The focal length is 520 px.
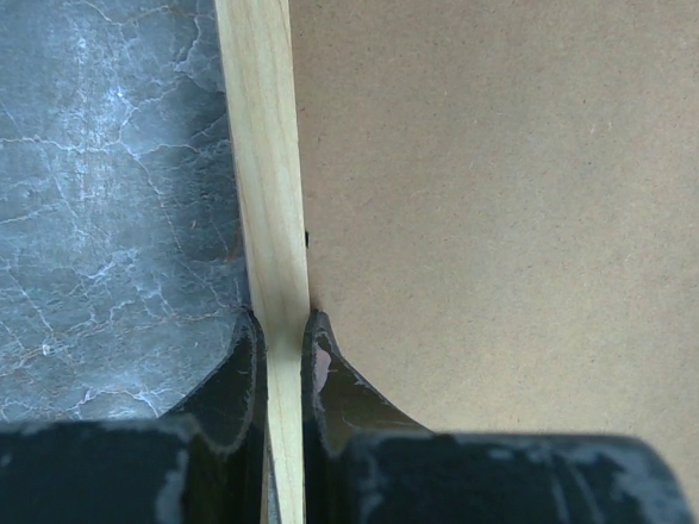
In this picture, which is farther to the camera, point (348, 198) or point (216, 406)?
point (348, 198)

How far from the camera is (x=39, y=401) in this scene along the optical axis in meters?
0.147

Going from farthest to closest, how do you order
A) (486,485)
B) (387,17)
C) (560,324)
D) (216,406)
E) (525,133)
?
1. (560,324)
2. (525,133)
3. (387,17)
4. (216,406)
5. (486,485)

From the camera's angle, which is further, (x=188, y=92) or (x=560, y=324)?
(x=560, y=324)

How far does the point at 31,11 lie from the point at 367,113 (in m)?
0.080

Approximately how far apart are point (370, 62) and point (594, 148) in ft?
0.226

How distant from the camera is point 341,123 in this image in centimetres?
12.9

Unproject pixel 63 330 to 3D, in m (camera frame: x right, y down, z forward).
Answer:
(-0.082, 0.020, 0.139)

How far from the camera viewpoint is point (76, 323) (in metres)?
0.139

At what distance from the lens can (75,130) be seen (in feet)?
0.387

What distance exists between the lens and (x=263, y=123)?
11.6 centimetres

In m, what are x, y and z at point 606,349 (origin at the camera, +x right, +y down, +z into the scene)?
(0.088, 0.030, 0.187)

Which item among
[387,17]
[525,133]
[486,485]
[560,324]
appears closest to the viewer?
[486,485]

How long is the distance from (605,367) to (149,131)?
0.170 m

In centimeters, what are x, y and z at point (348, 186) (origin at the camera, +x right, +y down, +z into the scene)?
(-0.1, -2.0, 13.7)

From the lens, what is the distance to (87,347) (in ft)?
0.470

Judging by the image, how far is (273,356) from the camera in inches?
4.18

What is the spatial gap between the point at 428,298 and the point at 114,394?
0.101 metres

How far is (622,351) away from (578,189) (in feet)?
0.228

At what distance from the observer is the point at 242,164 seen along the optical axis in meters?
0.119

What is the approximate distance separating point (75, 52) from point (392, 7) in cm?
7.4

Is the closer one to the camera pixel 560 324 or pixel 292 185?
pixel 292 185

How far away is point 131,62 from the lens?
0.115 meters
